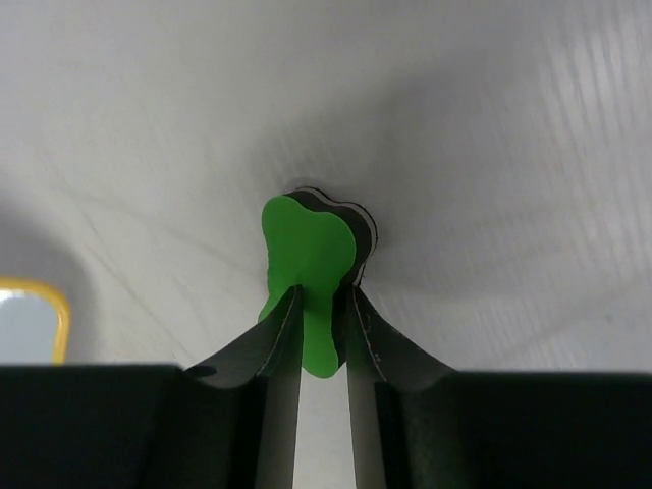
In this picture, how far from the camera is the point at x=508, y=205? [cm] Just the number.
13.0
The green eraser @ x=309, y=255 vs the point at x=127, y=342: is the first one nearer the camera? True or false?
True
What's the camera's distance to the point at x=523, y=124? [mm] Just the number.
119
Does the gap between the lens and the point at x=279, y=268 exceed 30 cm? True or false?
False
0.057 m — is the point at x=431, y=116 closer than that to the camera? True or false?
False
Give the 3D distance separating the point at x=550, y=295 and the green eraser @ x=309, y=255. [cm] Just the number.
8.6
